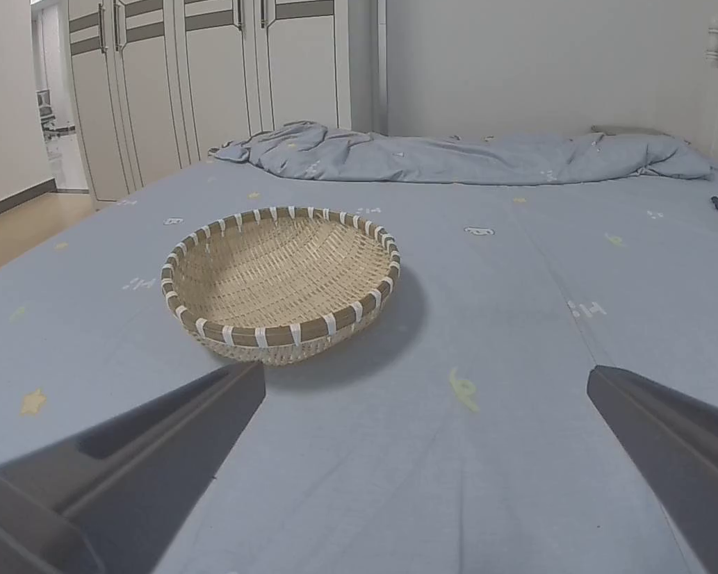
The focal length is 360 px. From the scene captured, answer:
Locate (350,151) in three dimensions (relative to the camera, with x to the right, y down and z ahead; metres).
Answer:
(-0.031, -0.381, 0.977)

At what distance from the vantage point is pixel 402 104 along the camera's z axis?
66.94 inches

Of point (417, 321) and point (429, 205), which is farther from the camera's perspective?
point (429, 205)

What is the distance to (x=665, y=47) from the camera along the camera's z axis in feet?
3.824

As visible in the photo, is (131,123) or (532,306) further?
(131,123)

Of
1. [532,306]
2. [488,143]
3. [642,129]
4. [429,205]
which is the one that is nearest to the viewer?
[532,306]

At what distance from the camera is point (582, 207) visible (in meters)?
0.648

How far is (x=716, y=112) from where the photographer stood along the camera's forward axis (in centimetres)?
87.2

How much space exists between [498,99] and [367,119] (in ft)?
2.287

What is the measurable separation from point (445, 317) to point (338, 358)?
0.131 meters

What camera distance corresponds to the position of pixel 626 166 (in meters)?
0.792

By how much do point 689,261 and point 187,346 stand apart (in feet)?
2.389

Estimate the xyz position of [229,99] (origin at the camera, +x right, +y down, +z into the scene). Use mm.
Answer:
(-583, -758, 1372)

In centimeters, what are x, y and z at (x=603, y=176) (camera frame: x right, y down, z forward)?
(64.9, -27.0, 78.4)

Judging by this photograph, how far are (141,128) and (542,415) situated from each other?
76.24 inches

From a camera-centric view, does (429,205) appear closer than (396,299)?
No

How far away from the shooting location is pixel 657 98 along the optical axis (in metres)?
1.356

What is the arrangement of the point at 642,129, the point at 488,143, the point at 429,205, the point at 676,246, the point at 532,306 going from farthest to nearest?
the point at 642,129 → the point at 488,143 → the point at 429,205 → the point at 676,246 → the point at 532,306

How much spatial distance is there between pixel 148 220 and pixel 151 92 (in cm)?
112.8

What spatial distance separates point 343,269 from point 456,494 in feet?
1.037

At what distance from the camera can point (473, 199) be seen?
72.8 cm

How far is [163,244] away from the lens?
0.630m

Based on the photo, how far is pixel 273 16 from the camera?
1.142 metres
